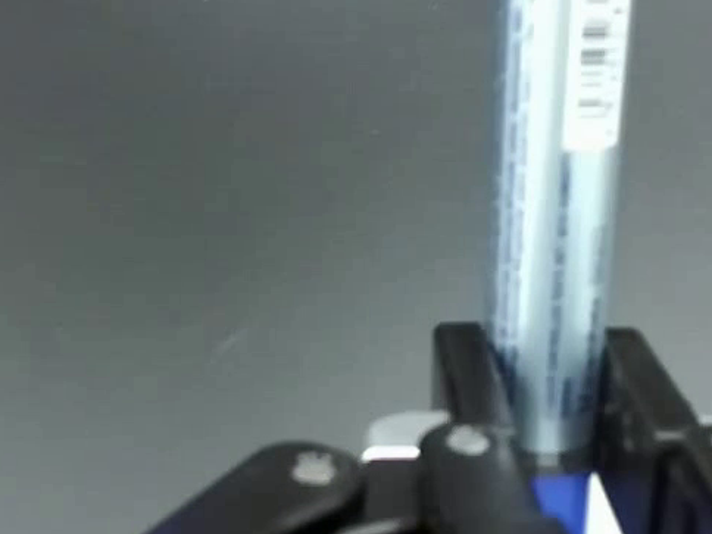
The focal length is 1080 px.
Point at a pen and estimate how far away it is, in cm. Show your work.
Pixel: (565, 109)
Edges: (500, 130), (621, 140)
Size in pixels = sqrt((621 - 500)^2 + (140 - 130)^2) = 121 px
True size: about 1.7 cm
Distance = focal length * true size / size in pixels = 1080 * 1.7 / 121 = 15.2 cm
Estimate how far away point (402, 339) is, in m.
0.329
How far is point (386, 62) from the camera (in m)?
0.385
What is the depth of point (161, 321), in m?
0.335
